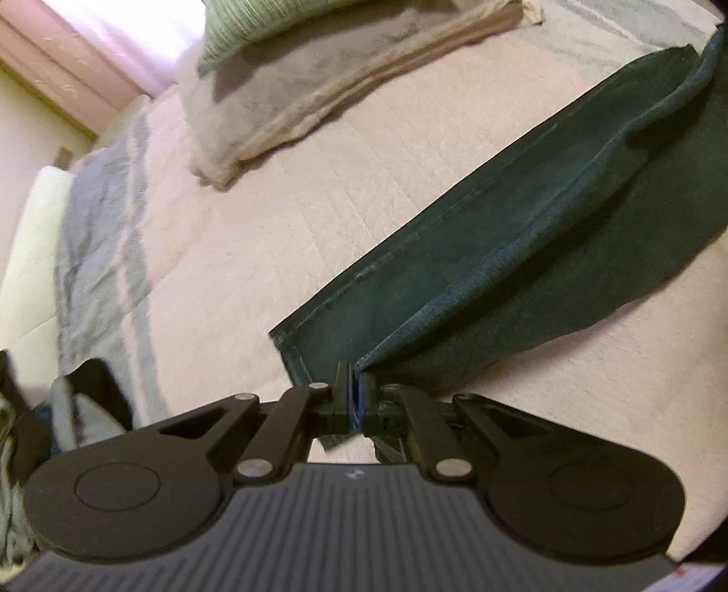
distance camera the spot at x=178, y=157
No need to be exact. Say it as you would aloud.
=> sixty-six centimetres
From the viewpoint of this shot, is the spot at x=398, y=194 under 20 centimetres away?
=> no
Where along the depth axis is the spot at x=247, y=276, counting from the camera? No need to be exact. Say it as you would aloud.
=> forty-eight centimetres
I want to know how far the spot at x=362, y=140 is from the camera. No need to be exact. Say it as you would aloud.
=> forty-eight centimetres
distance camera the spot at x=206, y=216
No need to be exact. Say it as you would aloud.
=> fifty-six centimetres
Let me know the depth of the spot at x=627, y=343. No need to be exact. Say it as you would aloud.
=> twenty-seven centimetres
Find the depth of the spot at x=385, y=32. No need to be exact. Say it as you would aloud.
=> forty-two centimetres
